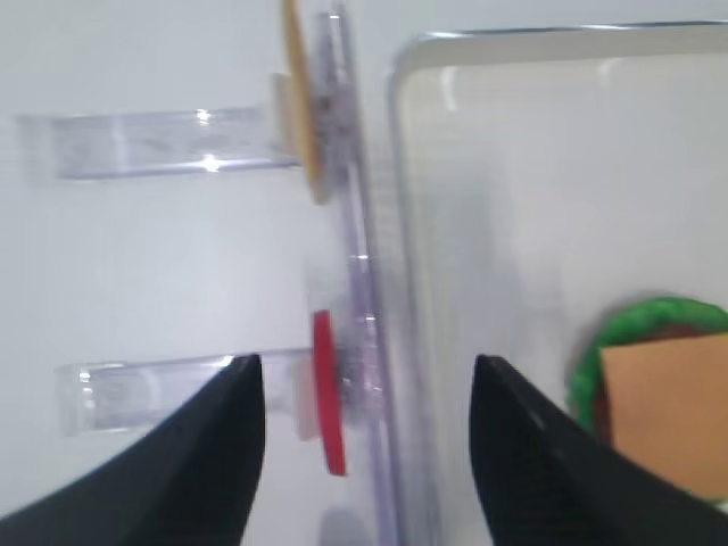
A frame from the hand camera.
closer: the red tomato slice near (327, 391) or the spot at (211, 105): the red tomato slice near (327, 391)
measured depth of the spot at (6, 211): 31.1 centimeters
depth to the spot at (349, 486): 32.6 centimeters
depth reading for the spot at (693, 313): 29.8 centimeters
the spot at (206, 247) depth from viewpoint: 31.7 centimeters
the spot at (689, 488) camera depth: 28.7 centimeters
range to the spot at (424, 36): 32.0 centimeters
